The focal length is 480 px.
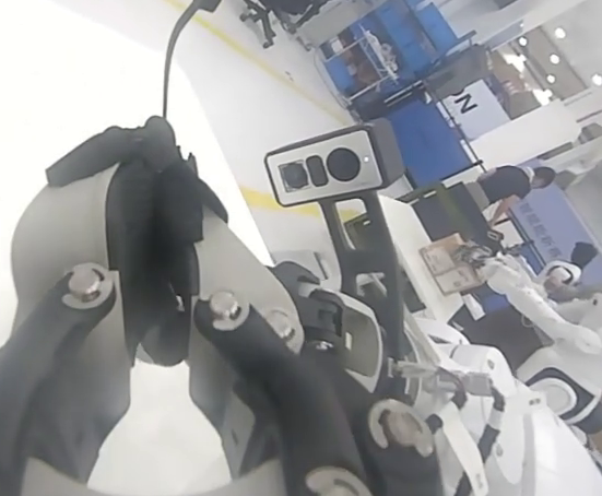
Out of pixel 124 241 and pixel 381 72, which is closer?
pixel 124 241

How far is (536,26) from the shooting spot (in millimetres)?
7021

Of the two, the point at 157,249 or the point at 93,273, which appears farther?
the point at 157,249

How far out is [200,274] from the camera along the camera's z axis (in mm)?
104

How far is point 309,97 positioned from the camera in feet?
17.329

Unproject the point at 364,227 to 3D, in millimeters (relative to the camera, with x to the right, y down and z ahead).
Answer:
(32, -14, 301)

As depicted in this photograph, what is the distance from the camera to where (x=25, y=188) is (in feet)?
1.326

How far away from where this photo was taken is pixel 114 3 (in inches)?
88.26

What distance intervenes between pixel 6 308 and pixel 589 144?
8581 millimetres

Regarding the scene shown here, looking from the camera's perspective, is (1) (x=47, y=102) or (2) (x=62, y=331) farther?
(1) (x=47, y=102)

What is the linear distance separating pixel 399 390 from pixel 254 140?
10.160ft

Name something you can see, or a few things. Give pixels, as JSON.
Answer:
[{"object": "zip tie", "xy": [170, 55]}]

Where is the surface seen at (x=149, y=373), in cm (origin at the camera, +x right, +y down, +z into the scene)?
(-15.0, 12.0, 46.9)

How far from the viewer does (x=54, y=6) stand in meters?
0.566

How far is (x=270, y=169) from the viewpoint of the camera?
284mm

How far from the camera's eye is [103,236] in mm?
104

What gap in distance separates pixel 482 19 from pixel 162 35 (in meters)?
5.651

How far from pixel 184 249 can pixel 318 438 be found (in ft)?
0.167
